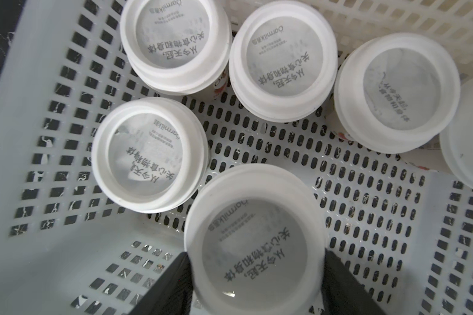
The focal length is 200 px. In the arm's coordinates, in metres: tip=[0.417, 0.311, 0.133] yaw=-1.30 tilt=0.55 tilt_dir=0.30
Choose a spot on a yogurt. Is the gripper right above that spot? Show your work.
Yogurt: pixel (255, 238)
Going straight down, the gripper lands at: (258, 261)
Offset right in the image ≈ -0.001 m
Offset up in the image ≈ 0.014 m
Image right, in the arm's axes = (cos(yaw), sin(yaw)) = (cos(-1.30), sin(-1.30)) = (0.267, -0.964)
Image up, in the arm's axes = (-sin(yaw), cos(yaw)) = (0.964, 0.267)
Move = offset right × image right + offset up × image up = -0.001 × (0.267, -0.964) + 0.014 × (0.964, 0.267) = (0.013, 0.005) m
Goal = tip + move = (0.417, 0.311) + (0.013, 0.005) = (0.430, 0.316) m
Distance to move = √(0.013² + 0.005²) = 0.014 m
Lined up (within 0.02 m)? 0.014 < 0.02, so yes
